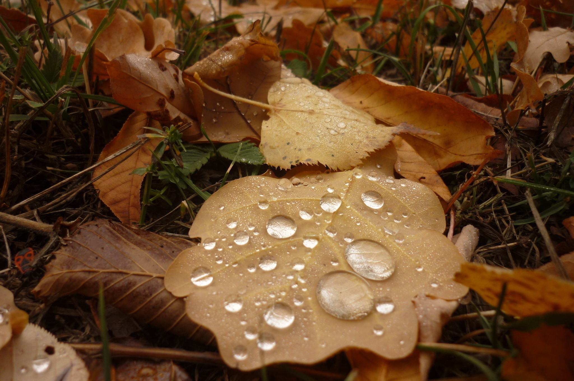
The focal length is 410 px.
- How far should the jaws open to grab the large round water droplet at column 345, row 295?
- 1.4 centimetres.
